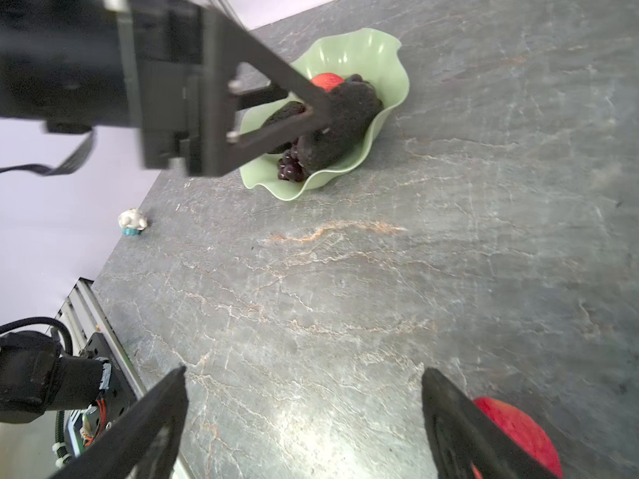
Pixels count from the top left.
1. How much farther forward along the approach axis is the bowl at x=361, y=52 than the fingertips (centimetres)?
Approximately 32.5 cm.
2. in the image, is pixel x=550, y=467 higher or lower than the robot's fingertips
Pixel x=550, y=467 is lower in the image.
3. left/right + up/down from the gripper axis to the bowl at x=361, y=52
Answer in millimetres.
Shift 77 mm to the right and 122 mm up.
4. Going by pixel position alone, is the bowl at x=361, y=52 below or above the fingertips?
The bowl at x=361, y=52 appears above the fingertips in the photo.
